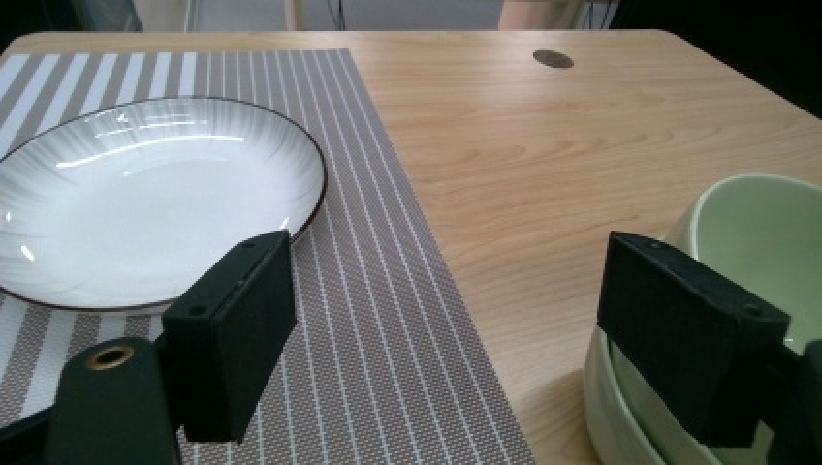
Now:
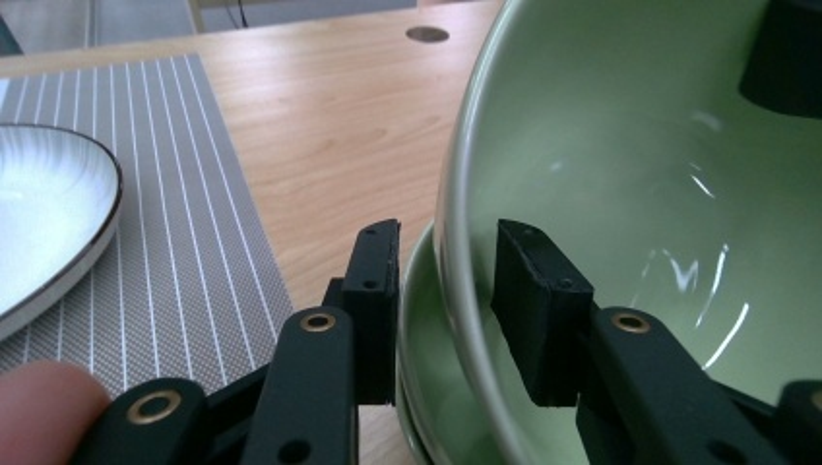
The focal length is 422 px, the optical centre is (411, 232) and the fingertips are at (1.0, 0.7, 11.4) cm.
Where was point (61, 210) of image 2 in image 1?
[262, 178]
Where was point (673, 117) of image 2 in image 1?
out of view
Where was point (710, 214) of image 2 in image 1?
out of view
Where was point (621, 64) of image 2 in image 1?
out of view
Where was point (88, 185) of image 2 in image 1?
[284, 158]
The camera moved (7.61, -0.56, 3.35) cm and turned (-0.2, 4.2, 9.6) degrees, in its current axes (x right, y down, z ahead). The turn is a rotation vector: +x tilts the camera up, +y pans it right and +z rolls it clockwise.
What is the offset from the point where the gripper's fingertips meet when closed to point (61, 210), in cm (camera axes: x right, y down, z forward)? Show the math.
In image 1: (262, 178)
Lens distortion: small
With the camera's turn undone = (262, 178) rotated by (0.2, -4.2, -9.6) degrees = (219, 204)
Shift in x = 219 − 61 = 158 px
Pixels from centre = 219 − 411 = -192 px
Depth = (focal length × move right − pixels from centre × move ahead) ÷ shift = (422 × 7.61 − (-192) × 3.35) ÷ 158 = (3211.42 − (-643.2)) ÷ 158 = 3854.62 ÷ 158 = 24.4 cm
Right of the camera ≈ -20.5 cm
Down from the camera ≈ -1.3 cm
From the fingertips = (right, down, depth) − fingertips = (-20.5, -1.3, 24.4) − (1.0, 0.7, 11.4) = (-21.5, -2.0, 13.0) cm
Between the fingers? no
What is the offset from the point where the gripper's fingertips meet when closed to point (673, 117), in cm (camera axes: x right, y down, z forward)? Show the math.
In image 1: out of view, so can't triangulate
Depth ≈ 13.7 cm
Right of the camera = (x − centre x) × depth ÷ focal length = (673 − 411) × 13.7 ÷ 422 = 8.5 cm
Down from the camera = (y − centre y) × depth ÷ focal length = (117 − 232) × 13.7 ÷ 422 = -3.7 cm
From the fingertips = (right, down, depth) − fingertips = (8.5, -3.7, 13.7) − (1.0, 0.7, 11.4) = (7.5, -4.4, 2.3) cm
Between the fingers? no
